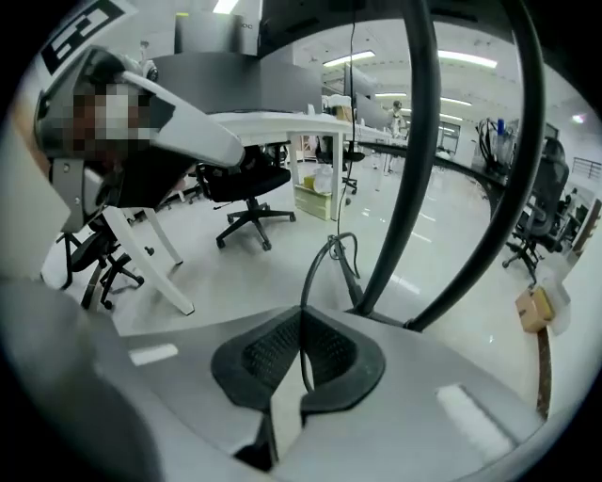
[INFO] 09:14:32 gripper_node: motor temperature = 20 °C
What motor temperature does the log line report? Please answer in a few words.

20 °C

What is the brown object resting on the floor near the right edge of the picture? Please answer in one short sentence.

It is a cardboard box.

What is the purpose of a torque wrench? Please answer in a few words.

Tightening fasteners to a specified torque.

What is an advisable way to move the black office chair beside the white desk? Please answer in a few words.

Roll it gently on its casters.

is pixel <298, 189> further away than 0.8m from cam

Yes

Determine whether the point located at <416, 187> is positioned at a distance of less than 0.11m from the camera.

No

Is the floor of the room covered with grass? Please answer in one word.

No

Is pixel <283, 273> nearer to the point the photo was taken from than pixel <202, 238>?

Yes

